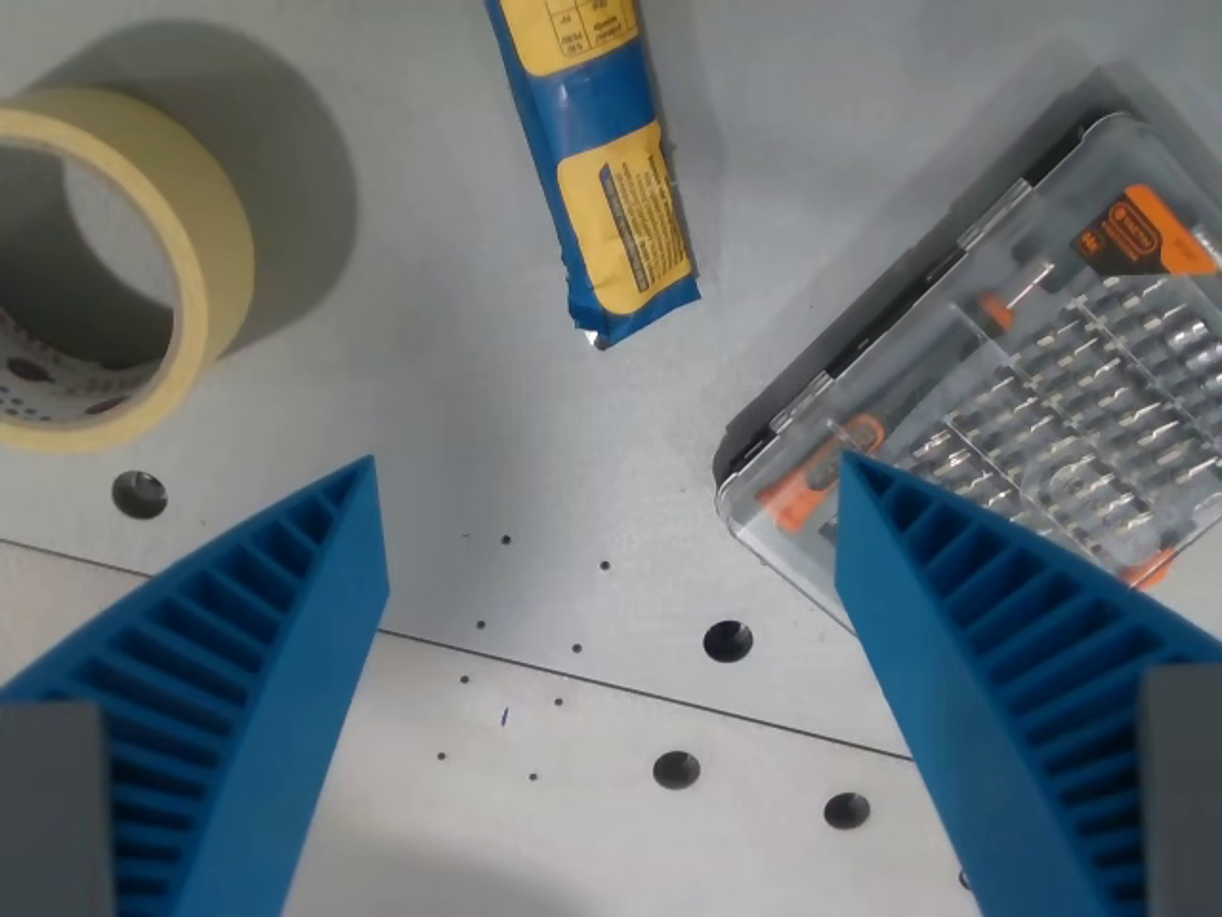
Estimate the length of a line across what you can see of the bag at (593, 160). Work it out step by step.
True span ≈ 3.6 cm
Opposite edges: (540, 175), (663, 141)
Span in pixels = √((663 - 540)² + (175 - 141)²) = 128 px
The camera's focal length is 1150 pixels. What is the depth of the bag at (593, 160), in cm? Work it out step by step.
Distance = focal length · true span / span in pixels = 1150 · 3.6 / 128 = 32.3 cm
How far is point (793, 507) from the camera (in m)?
0.376
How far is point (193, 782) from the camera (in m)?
0.100
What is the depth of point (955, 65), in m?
0.339
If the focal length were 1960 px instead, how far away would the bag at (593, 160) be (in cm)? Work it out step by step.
Distance = focal length · true span / span in pixels = 1960 · 3.6 / 128 = 55.1 cm
